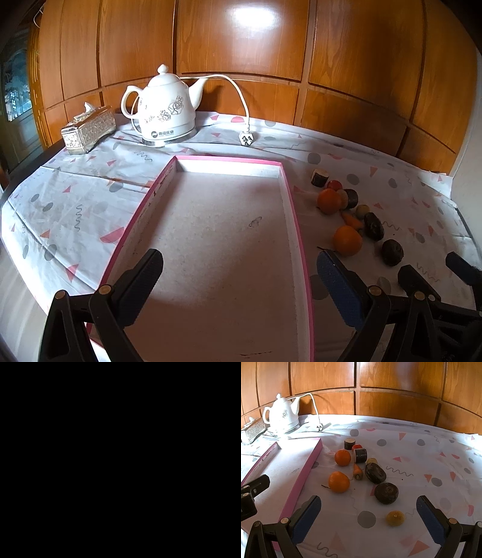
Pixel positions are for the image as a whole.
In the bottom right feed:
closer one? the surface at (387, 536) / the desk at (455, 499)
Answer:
the surface at (387, 536)
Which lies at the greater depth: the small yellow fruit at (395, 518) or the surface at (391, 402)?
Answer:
the surface at (391, 402)
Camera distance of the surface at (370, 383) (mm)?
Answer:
approx. 420 mm
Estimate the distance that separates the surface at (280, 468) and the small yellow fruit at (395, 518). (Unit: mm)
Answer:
approx. 294 mm
